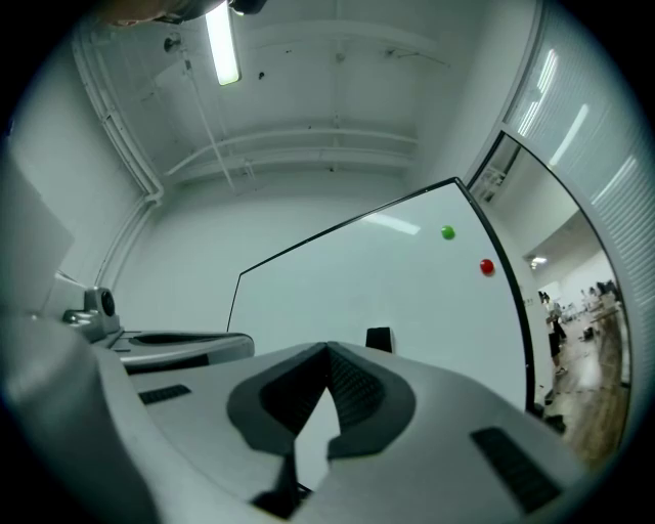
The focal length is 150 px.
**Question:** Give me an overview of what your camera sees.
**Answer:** My gripper is in the foreground, facing a white board with a dark frame and a few small items on it. Around it is a white room with pipes and a bright ceiling light. On the right, an opening shows a busier area with a wooden floor.

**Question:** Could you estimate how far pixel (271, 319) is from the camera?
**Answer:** It's roughly 570 millimeters from the lens.

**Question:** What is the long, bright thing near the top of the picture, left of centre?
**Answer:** It is a lit ceiling light.

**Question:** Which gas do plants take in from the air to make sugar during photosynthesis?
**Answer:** Plants take in carbon dioxide during photosynthesis.

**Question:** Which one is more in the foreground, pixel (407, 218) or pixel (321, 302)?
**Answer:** Pixel (407, 218) is closer.

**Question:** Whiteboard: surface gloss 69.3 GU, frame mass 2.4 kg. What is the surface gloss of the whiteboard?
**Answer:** The whiteboard's surface gloss is 69.3 GU.

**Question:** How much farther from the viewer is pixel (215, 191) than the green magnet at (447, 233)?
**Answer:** Just about 1626 millimeters.

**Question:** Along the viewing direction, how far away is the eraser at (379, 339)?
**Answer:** Its depth is about 292 millimeters.

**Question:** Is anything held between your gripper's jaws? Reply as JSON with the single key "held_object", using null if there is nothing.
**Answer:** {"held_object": null}

